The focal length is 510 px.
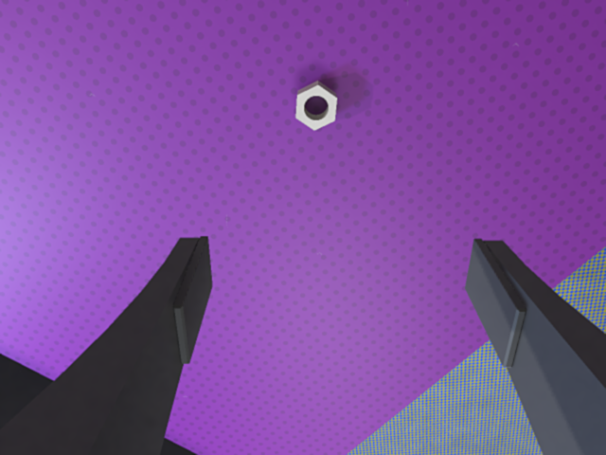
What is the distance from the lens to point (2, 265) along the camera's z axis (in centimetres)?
40.6

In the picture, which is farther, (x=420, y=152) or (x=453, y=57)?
(x=420, y=152)

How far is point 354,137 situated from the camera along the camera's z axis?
0.352 m

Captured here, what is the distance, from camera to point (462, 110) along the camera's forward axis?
34.2 centimetres

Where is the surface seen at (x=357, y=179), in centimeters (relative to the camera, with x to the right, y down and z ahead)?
(3.9, -3.5, 36.6)

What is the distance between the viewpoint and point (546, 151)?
35.4 cm

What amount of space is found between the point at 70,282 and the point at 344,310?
225 millimetres

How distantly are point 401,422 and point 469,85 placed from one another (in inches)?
58.60

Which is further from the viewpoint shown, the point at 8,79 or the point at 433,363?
the point at 433,363

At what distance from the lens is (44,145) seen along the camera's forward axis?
359mm

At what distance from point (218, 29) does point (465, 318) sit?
11.56 inches

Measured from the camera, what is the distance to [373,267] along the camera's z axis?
40.1 cm

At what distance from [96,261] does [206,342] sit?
11.5 cm

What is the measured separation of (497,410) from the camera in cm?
159.1

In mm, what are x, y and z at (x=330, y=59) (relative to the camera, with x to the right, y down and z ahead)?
(18, -109, 328)

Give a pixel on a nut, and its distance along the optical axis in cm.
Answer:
(316, 118), 33.6 cm

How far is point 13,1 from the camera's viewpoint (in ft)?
1.034
